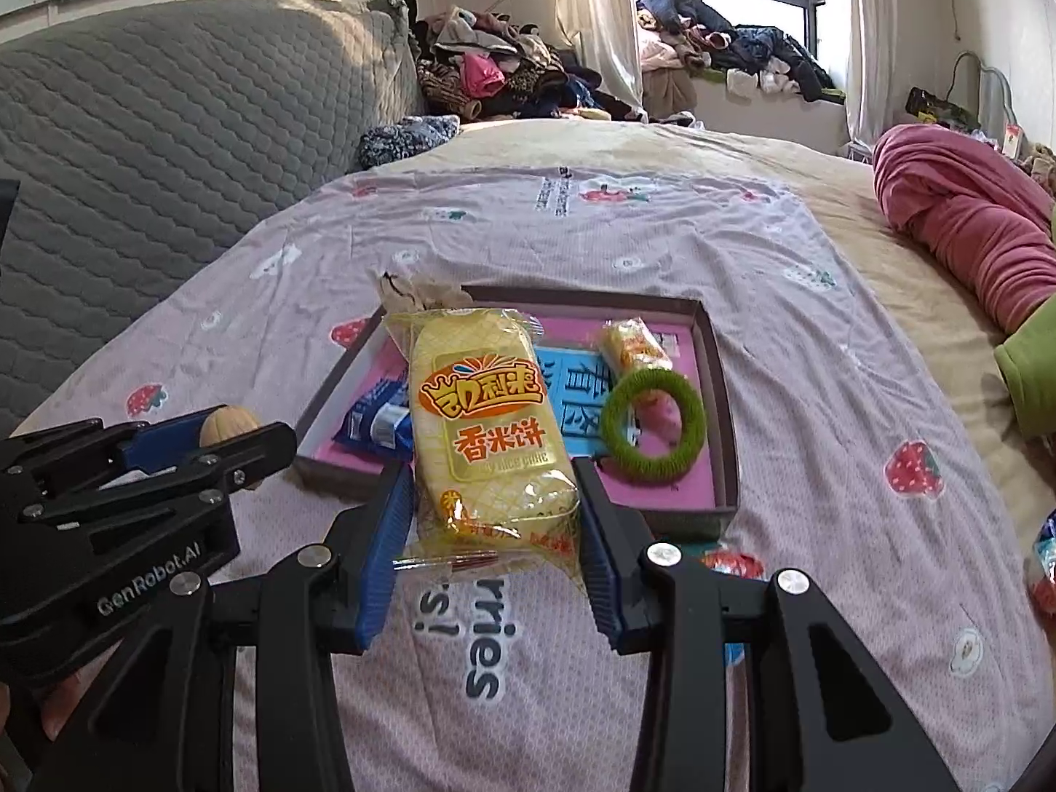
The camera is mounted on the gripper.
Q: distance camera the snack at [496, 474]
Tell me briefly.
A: The camera is 105 mm from the snack at [496, 474].
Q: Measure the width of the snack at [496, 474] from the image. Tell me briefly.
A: Maybe 37 mm.
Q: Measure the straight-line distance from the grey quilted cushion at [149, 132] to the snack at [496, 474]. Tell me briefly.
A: Somewhere around 856 mm.
